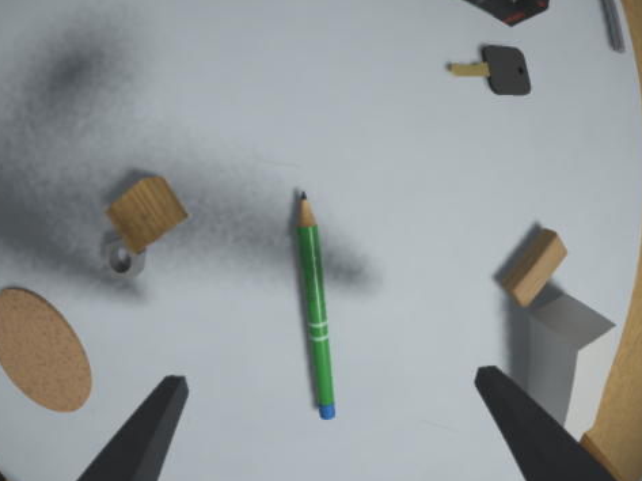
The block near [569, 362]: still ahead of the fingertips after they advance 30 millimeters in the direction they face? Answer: No.
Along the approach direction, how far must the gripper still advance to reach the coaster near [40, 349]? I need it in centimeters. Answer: 4.3 centimeters.
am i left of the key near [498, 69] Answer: Yes.
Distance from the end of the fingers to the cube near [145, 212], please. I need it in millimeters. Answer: 99 millimeters.
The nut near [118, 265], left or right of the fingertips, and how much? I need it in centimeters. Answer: 10.4 centimeters left.
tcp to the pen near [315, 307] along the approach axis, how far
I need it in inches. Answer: 1.8 inches.
